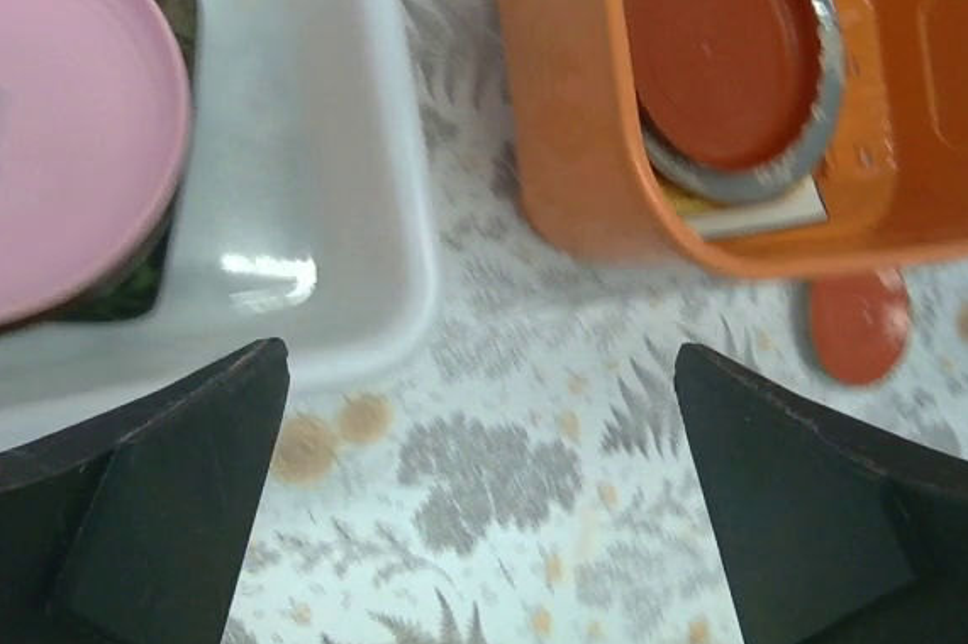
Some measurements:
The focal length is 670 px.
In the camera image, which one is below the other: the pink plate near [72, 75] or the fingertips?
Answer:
The fingertips
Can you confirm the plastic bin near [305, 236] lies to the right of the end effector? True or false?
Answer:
False
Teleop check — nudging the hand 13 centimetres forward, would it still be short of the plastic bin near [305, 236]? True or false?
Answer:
True
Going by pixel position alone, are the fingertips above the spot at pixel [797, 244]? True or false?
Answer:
False
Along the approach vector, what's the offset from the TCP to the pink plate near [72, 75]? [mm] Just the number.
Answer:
188
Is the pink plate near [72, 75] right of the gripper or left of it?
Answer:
left
